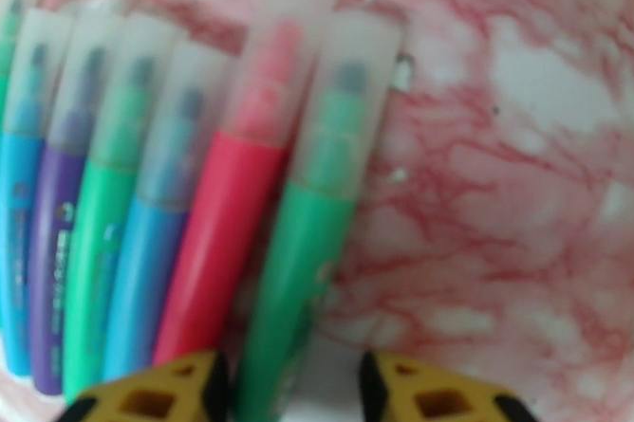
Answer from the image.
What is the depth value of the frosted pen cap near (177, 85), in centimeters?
8.4 cm
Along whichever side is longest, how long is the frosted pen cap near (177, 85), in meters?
0.036 m
